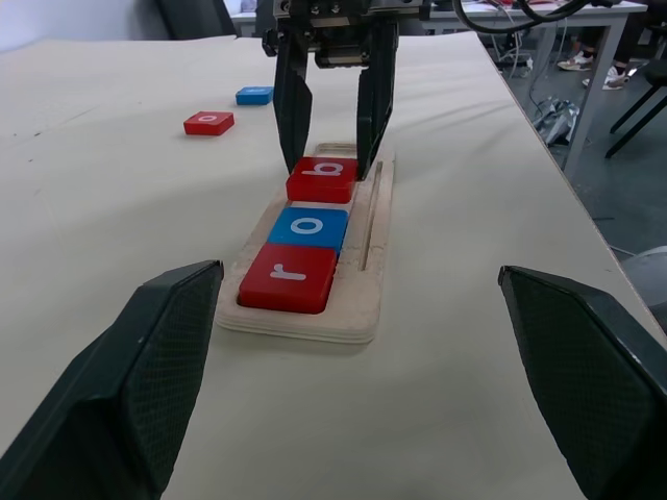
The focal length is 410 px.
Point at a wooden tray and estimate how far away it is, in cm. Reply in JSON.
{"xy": [348, 320], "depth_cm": 13.5}
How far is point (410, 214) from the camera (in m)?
0.210
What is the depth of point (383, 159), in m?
0.233
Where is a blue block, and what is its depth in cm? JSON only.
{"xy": [299, 226], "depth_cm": 17.5}
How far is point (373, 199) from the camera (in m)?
0.200
